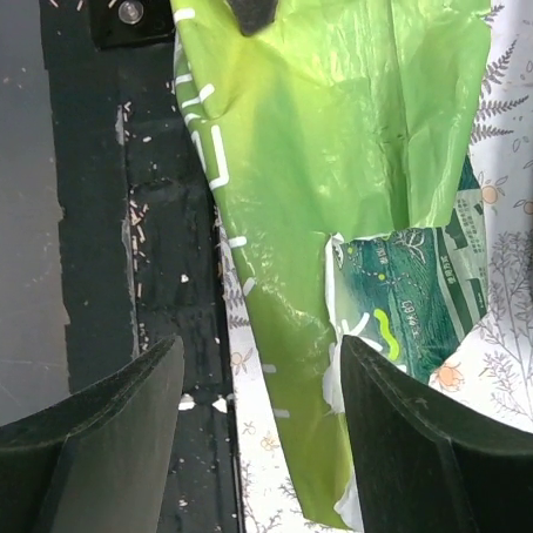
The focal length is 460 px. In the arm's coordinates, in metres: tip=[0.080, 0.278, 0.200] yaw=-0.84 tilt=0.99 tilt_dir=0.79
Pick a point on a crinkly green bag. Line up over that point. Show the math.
Crinkly green bag: pixel (329, 120)
Spot straight below the gripper: (266, 345)
Gap right in the image: about 0.024 m
Gap up in the image: about 0.088 m
Image right, in the arm's axes = (cos(yaw), sin(yaw)) = (cos(-0.84), sin(-0.84)) = (0.667, -0.745)
Image up, in the arm's axes = (-sin(yaw), cos(yaw)) = (0.745, 0.667)
Move = gap right * image right + gap up * image up = 0.024 * (0.667, -0.745) + 0.088 * (0.745, 0.667) = (0.082, 0.041) m
Goal = tip + move = (0.080, 0.278) + (0.082, 0.041) = (0.162, 0.319) m
Distance to move = sqrt(0.082^2 + 0.041^2) = 0.092 m
Lined up to begin with (within 0.02 m)? 0.092 >= 0.02, so no
